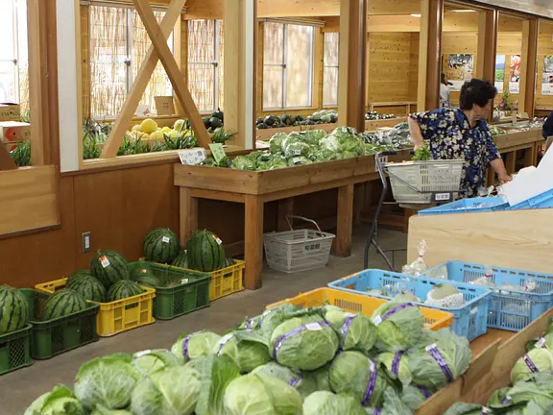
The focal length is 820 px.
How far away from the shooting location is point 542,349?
301 cm

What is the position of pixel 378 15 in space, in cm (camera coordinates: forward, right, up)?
(1352, 167, 314)

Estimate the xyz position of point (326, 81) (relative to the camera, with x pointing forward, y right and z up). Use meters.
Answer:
(16.69, 1.02, 2.56)

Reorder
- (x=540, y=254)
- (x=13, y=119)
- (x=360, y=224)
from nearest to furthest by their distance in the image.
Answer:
(x=540, y=254) < (x=13, y=119) < (x=360, y=224)

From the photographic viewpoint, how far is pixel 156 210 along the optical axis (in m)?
6.59

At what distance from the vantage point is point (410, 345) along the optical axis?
2.67 metres

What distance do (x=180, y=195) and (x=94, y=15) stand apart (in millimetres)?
5727

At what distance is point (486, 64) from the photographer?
12260 millimetres

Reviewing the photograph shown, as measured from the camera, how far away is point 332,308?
2772mm

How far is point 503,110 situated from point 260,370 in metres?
13.6

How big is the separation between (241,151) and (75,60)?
209cm

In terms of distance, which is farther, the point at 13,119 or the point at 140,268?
the point at 13,119

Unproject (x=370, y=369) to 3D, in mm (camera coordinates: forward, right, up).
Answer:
(2441, 279, -482)

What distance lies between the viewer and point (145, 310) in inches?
218

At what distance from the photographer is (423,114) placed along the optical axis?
20.6ft

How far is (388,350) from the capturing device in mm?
2620

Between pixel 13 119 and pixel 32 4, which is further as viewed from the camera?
pixel 13 119

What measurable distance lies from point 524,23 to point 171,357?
43.0 ft

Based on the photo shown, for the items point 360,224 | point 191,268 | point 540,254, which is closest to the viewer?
point 540,254

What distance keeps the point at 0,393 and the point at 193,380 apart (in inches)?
105

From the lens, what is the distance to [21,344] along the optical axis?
15.5 feet

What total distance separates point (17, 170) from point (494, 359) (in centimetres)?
354

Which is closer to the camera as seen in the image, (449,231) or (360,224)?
(449,231)
